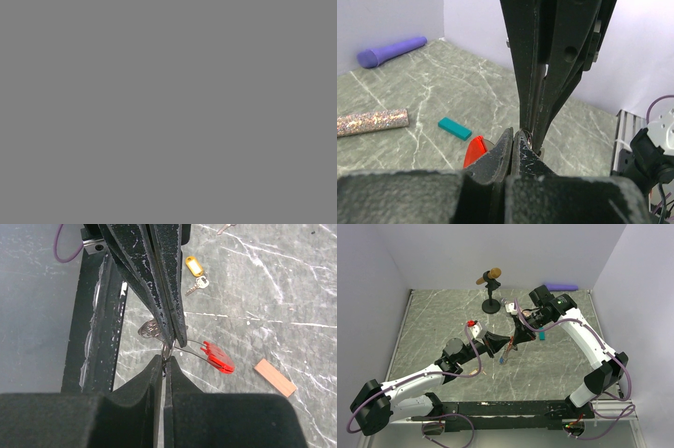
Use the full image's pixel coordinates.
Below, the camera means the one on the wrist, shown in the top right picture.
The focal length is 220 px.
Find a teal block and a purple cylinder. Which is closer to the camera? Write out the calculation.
Teal block: at (454, 128), depth ≈ 49.0 cm
Purple cylinder: at (391, 50), depth ≈ 64.0 cm
Compare the depths: 49.0 < 64.0
Answer: teal block
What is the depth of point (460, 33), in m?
0.82
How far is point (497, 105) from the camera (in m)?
0.60
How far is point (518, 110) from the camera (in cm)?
60.6
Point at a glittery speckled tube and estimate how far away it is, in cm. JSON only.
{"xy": [358, 123], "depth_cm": 41.9}
